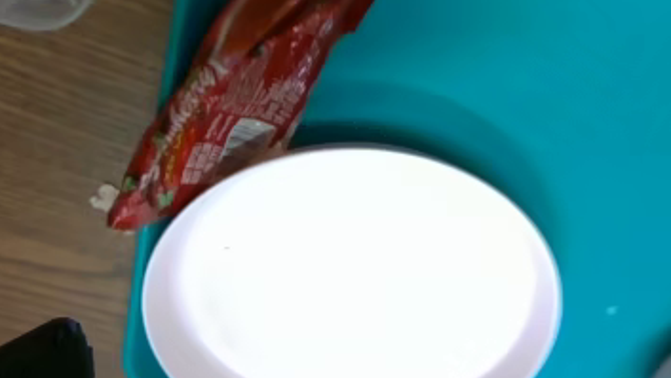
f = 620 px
How far sideways must you move the gripper to be aligned with the white bowl at pixel (350,301)? Give it in cm. Use a full sentence.
Relative to the jaws, the side-to-side position of the white bowl at pixel (350,301) is 1.7 cm to the left.
How far does the TCP still need to travel forward to reach the level of the white bowl at pixel (350,301)? Give it in cm. Use a full sentence.
The gripper's remaining advance to be level with the white bowl at pixel (350,301) is 16.0 cm.
